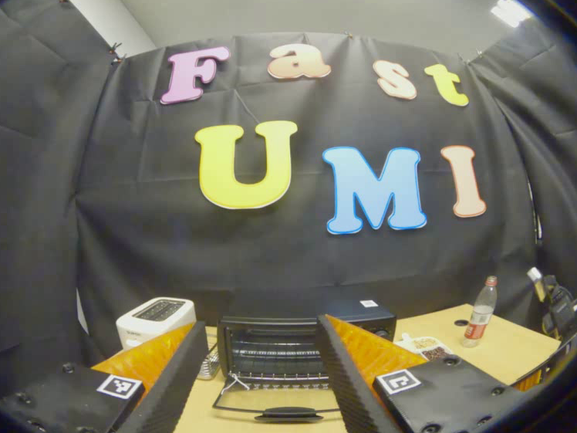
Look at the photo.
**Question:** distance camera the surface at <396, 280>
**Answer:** Around 77.1 centimetres.

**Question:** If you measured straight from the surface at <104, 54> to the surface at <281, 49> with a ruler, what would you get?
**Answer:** Around 108.1 centimetres.

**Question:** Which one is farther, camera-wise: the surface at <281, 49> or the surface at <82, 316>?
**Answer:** The surface at <281, 49>.

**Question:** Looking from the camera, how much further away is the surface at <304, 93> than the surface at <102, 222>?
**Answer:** Around 16.1 centimetres.

